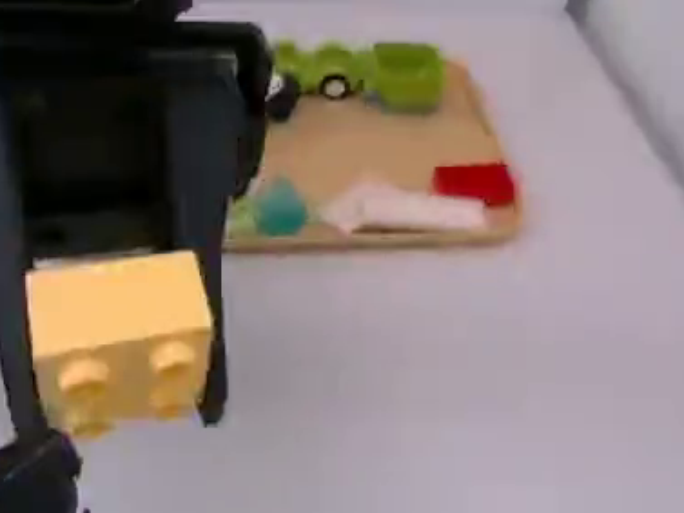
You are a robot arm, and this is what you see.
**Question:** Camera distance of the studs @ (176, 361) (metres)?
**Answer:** 0.132 m

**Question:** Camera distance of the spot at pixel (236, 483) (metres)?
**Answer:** 0.410 m

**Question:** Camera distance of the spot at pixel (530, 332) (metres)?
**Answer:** 0.479 m

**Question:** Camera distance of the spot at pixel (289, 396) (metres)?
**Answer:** 0.447 m

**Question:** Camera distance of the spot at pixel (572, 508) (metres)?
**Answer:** 0.399 m

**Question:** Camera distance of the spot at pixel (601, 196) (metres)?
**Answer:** 0.571 m

